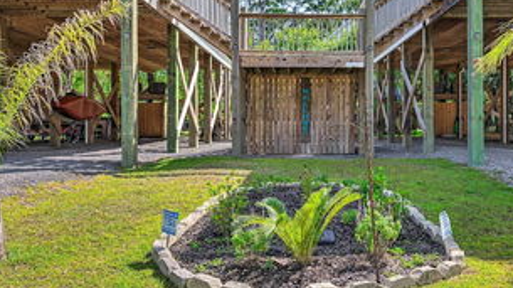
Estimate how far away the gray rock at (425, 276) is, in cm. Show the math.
Edge pixels: (415, 279), (438, 271)
Physical size ≈ 17.9 cm
Size in the image = √((438 - 415)² + (279 - 271)²) = 24 px
Focal length ≈ 450 px
Distance from the camera = focal length · physical size / size in the image = 450 · 17.9 / 24 = 335.6 cm
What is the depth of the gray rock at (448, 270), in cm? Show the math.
Edge pixels: (436, 267), (464, 267)
Physical size ≈ 20.8 cm
Size in the image = 464 - 436 = 28 px
Distance from the camera = focal length · physical size / size in the image = 450 · 20.8 / 28 = 334.3 cm
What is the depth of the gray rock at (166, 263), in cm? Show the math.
Edge pixels: (157, 251), (173, 273)
Physical size ≈ 21.3 cm
Size in the image = √((173 - 157)² + (273 - 251)²) = 27 px
Distance from the camera = focal length · physical size / size in the image = 450 · 21.3 / 27 = 355.0 cm
